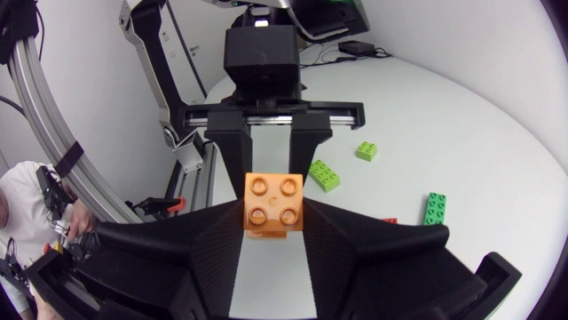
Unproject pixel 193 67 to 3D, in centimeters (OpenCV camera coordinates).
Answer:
(-119.4, -119.4, 259.0)

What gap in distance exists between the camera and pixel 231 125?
5.87 inches

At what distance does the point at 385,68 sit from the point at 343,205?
0.710 m

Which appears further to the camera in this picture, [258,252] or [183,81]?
[183,81]

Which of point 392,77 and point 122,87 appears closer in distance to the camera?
point 392,77

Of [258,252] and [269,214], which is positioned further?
[258,252]

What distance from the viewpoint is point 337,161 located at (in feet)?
1.279

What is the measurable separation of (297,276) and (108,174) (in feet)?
4.888

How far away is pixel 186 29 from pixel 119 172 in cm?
212.0

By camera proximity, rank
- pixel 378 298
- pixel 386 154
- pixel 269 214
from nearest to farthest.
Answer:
pixel 378 298, pixel 269 214, pixel 386 154

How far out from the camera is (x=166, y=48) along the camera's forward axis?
2.320 meters

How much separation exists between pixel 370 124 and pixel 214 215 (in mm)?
467

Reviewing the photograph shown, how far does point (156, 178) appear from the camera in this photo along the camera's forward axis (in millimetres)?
1672

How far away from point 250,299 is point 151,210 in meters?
0.259

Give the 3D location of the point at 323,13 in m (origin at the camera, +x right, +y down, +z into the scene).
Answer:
(0.038, -0.108, 0.132)

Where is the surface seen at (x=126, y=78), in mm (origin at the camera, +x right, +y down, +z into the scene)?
(-1441, -681, 1463)

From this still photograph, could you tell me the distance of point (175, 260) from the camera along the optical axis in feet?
0.118

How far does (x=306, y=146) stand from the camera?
147 mm

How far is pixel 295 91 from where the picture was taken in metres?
0.146

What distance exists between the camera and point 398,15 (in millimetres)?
629

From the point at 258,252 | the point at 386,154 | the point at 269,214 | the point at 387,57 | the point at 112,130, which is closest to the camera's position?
the point at 269,214

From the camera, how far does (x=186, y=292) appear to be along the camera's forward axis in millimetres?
34

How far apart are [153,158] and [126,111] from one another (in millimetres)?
535
